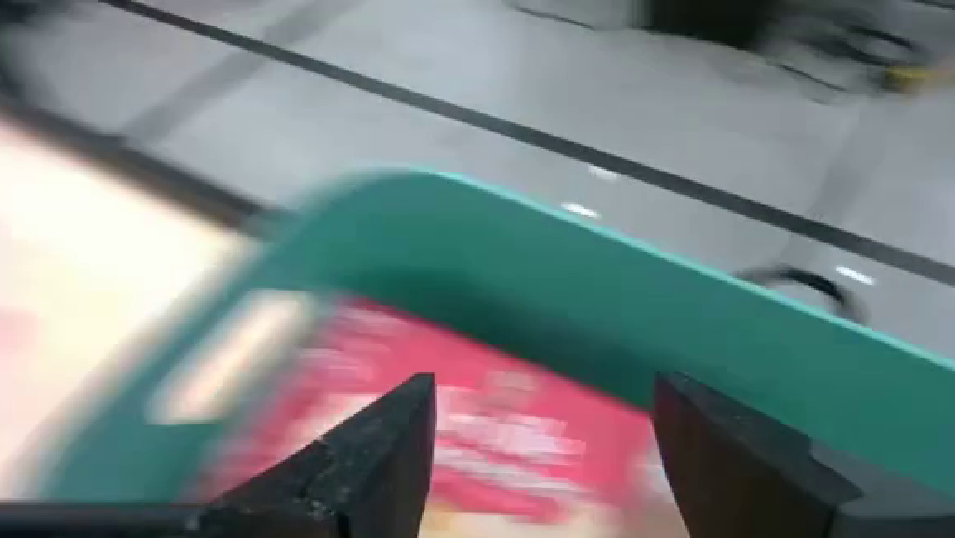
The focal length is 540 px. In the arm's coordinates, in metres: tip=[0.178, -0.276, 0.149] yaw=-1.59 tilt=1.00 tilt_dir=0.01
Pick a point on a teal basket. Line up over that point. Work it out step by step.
Teal basket: at (412, 239)
Spot straight below the gripper: (532, 504)
Offset right in the picture: about -0.046 m
Offset up in the picture: about 0.103 m
Picture right, in the arm's axes = (cos(yaw), sin(yaw)) = (cos(-1.59), sin(-1.59)) = (-0.019, -1.000)
Picture up, in the arm's axes = (-sin(yaw), cos(yaw)) = (1.000, -0.019)
Move = offset right * picture right + offset up * picture up = -0.046 * (-0.019, -1.000) + 0.103 * (1.000, -0.019) = (0.104, 0.044) m
New position = tip + move = (0.178, -0.276) + (0.104, 0.044) = (0.282, -0.232) m
Length of the move = sqrt(0.104^2 + 0.044^2) = 0.113 m
Lined up to begin with (within 0.02 m)? 0.113 >= 0.02, so no
